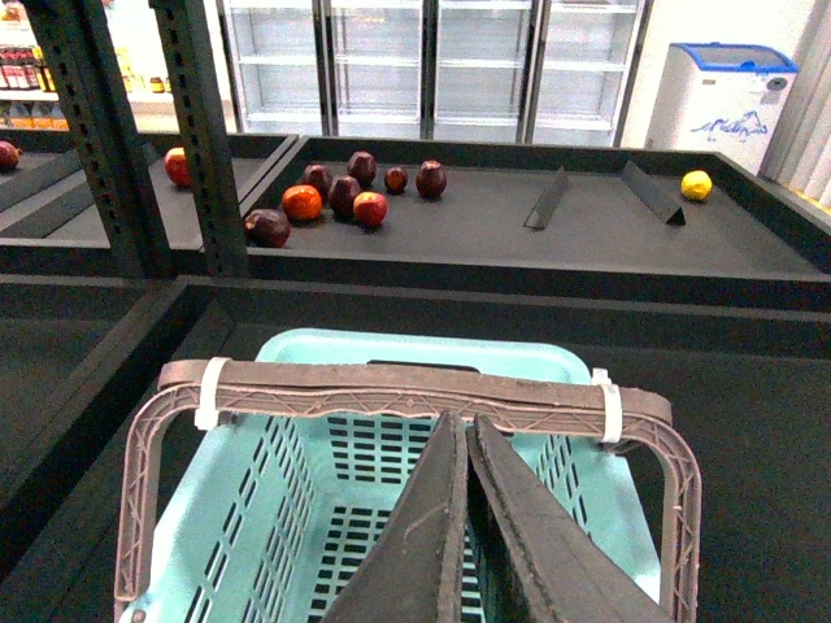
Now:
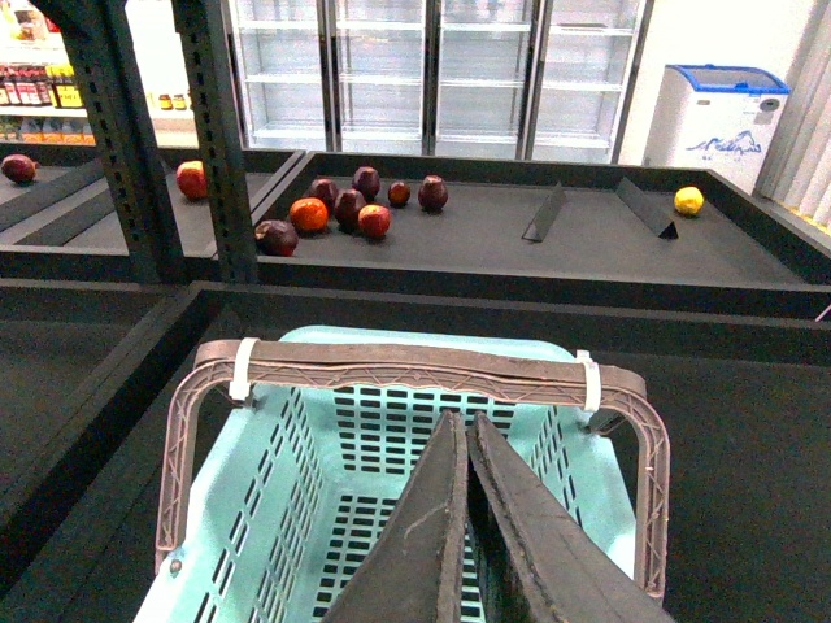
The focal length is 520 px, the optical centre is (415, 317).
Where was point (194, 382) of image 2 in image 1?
[155, 409]
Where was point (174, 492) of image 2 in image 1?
[135, 534]
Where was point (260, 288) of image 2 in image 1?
[249, 283]
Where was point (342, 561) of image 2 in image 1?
[334, 580]
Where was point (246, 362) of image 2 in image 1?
[213, 387]
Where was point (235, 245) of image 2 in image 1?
[221, 238]
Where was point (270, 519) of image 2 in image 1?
[254, 544]
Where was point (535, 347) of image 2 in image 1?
[540, 351]
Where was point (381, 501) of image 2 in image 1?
[376, 513]
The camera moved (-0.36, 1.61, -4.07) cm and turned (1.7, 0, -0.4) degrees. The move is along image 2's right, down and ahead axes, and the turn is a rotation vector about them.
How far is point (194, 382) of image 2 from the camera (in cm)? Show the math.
In image 1: (155, 409)
Lens distortion: small
Without the rotation = (155, 409) rotated by (-1.7, 0, 0.4) degrees = (153, 423)
Disparity in x = 153 - 194 = -41 px
Pixels from centre = 153 - 415 = -262 px
Depth = (focal length * move right - pixels from centre * move ahead) / disparity = (520 * (-0.36) - (-262) * (-4.07)) / (-41) = (-187.2 - 1066.34) / (-41) = -1253.54 / (-41) = 30.6 cm
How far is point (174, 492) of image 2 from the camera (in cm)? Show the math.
In image 1: (135, 534)
Lens distortion: small
Without the rotation = (135, 534) rotated by (-1.7, 0, 0.4) degrees = (130, 550)
Disparity in y = 550 - 492 = 58 px
Pixels from centre = 550 - 317 = 233 px
Depth = (focal length * move down - pixels from centre * move ahead) / disparity = (520 * 1.61 - 233 * (-4.07)) / 58 = (837.2 - (-948.31)) / 58 = 1785.51 / 58 = 30.8 cm
